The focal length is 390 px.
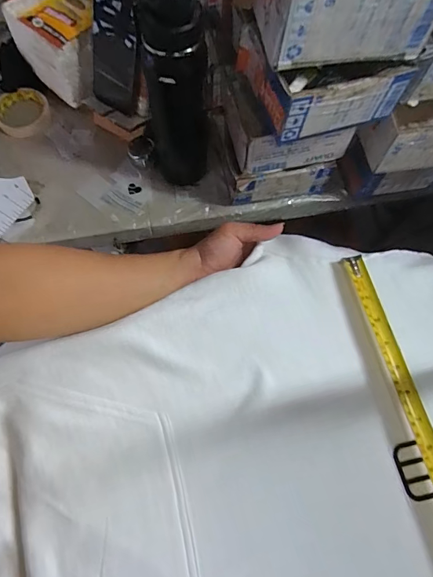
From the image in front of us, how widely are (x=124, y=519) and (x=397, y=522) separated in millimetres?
243

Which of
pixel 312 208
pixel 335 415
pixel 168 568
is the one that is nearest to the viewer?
pixel 168 568

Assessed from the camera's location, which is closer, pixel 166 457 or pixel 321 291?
pixel 166 457

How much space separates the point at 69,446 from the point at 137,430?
0.064 metres

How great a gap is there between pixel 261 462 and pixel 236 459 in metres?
0.024

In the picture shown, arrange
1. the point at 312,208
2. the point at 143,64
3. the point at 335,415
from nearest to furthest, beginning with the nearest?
the point at 335,415 → the point at 143,64 → the point at 312,208

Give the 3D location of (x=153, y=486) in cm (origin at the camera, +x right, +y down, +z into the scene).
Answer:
(-5.8, 18.2, 35.6)

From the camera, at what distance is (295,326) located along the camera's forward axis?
0.413 m

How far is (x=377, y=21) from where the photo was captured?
368mm

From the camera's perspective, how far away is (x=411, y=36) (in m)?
0.389

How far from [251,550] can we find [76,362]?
0.234 meters

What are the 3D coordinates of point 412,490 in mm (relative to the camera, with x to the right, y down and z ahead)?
(181, 187, 364)

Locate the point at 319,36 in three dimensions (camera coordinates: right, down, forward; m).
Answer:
(0.096, -0.236, 0.372)

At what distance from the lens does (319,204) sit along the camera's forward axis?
651mm

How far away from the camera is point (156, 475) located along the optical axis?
360 millimetres

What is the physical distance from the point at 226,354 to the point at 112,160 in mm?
425

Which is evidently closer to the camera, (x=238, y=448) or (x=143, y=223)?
(x=238, y=448)

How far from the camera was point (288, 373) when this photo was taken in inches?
15.56

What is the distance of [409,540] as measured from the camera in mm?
345

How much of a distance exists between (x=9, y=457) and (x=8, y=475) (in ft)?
0.051

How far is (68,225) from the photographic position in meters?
0.608

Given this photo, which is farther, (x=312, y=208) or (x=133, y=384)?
(x=312, y=208)

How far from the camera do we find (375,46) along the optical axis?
0.392m
